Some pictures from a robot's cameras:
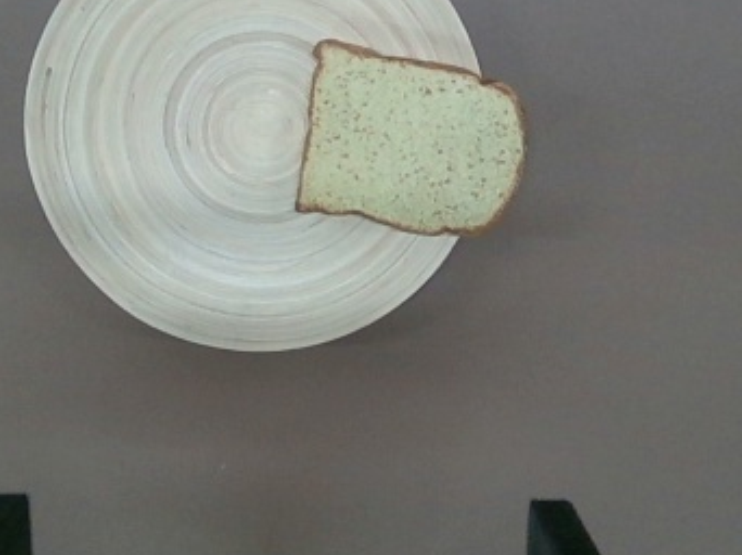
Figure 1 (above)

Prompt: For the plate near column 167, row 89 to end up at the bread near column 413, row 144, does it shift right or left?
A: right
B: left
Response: A

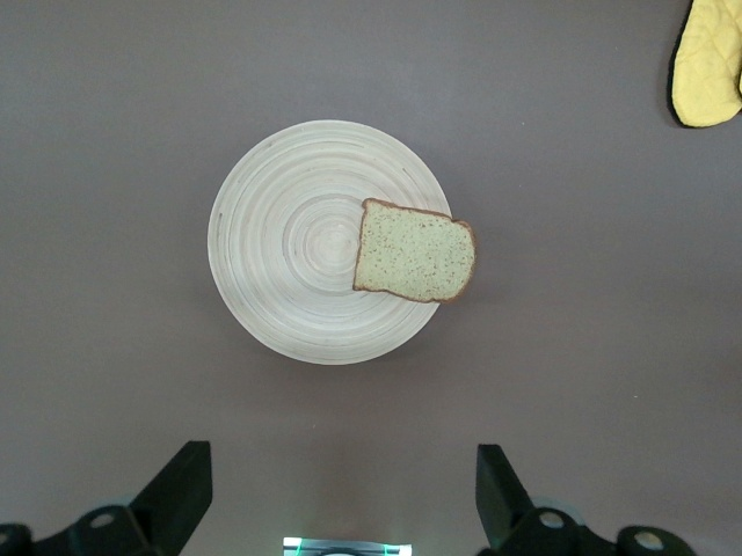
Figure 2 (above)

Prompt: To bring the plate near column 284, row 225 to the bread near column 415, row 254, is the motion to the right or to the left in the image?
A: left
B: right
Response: B

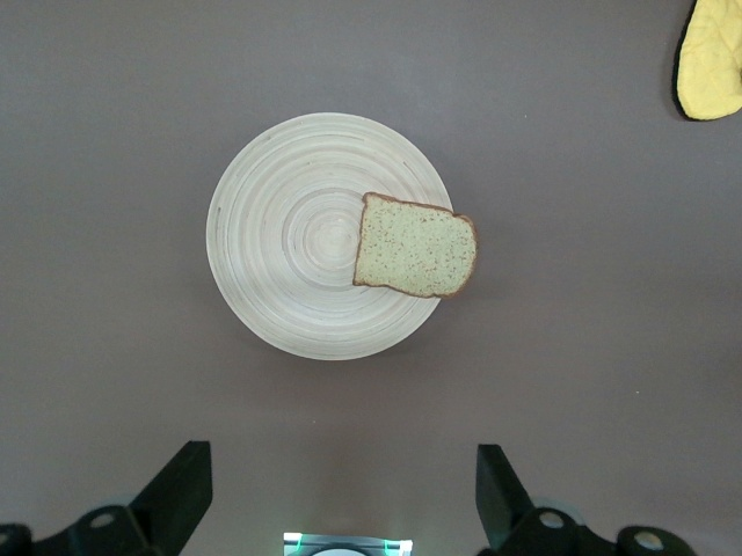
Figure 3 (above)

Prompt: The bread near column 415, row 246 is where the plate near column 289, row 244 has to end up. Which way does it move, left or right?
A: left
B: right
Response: B

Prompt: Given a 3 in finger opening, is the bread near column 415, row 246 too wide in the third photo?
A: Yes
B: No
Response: A

